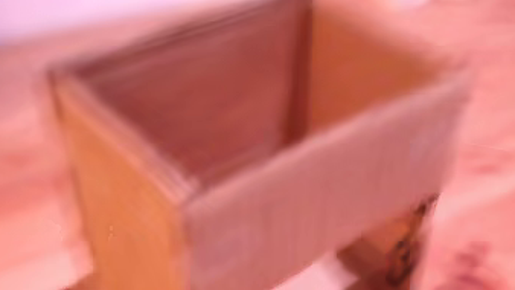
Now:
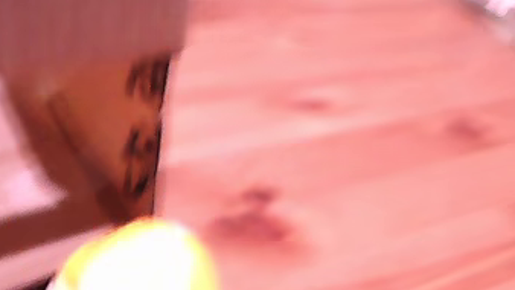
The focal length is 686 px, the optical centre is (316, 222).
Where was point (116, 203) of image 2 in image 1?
[381, 286]
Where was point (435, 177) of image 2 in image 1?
out of view
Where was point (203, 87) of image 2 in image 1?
hidden
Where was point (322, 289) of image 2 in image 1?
out of view
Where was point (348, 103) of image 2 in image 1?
out of view
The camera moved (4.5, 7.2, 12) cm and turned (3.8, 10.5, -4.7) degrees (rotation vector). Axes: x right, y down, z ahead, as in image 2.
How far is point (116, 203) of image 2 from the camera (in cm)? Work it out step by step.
Match in image 1: (381, 286)
Lens distortion: small
Without the rotation = (381, 286) rotated by (-3.8, -10.5, 4.7) degrees = (248, 332)
Parallax in x = 248 - 116 = 132 px
Pixels from centre = 248 - 316 = -68 px
Depth = (focal length * move right - pixels from centre * move ahead) / parallax = (686 * 4.5 - (-68) * 12) / 132 = (3087 - (-816)) / 132 = 3903 / 132 = 29.6 cm
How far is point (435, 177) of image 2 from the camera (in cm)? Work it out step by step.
Match in image 1: out of view, so can't triangulate
Depth by eye ~ 40.8 cm
